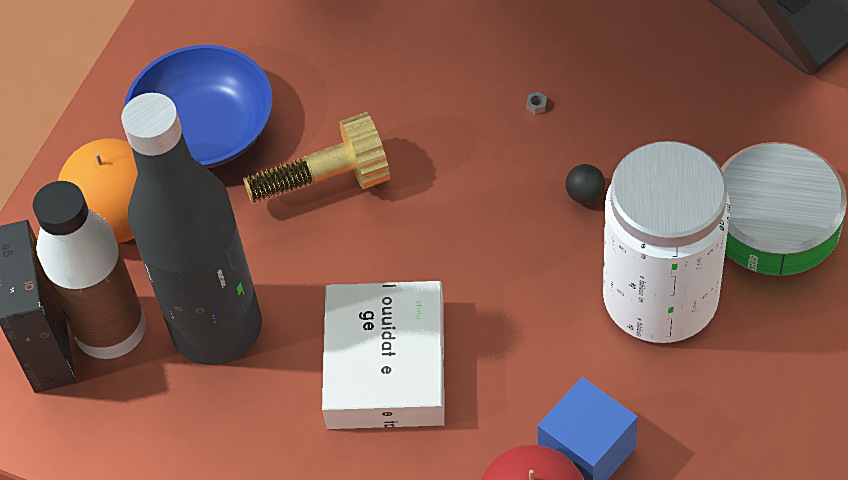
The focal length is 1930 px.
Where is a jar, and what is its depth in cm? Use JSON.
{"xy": [665, 241], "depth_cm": 111.3}
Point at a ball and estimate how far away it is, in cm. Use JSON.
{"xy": [585, 184], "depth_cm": 125.3}
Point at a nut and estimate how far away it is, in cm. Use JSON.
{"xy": [534, 98], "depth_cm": 131.8}
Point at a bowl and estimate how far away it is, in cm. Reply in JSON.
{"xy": [211, 98], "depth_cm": 133.5}
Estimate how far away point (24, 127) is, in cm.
244.0
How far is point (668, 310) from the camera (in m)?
1.17
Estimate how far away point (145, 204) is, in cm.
109.6
